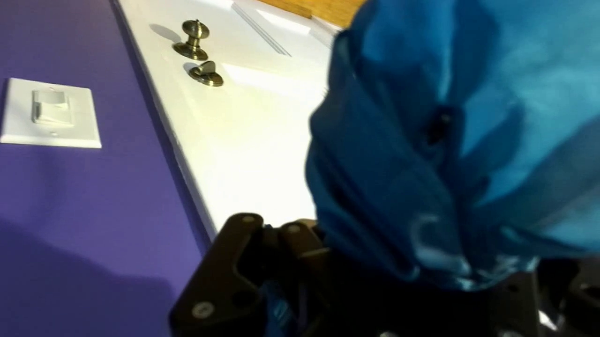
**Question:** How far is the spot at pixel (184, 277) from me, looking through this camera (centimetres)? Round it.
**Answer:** 29 cm.

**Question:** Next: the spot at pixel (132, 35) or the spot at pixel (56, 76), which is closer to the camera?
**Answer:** The spot at pixel (56, 76).

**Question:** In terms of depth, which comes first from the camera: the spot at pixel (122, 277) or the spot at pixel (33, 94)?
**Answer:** The spot at pixel (122, 277).

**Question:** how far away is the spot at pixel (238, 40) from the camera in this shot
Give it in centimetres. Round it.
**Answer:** 95 cm.

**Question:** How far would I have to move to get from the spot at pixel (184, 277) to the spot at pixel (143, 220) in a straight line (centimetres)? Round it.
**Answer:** 7 cm.

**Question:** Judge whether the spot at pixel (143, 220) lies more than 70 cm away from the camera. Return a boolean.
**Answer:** False

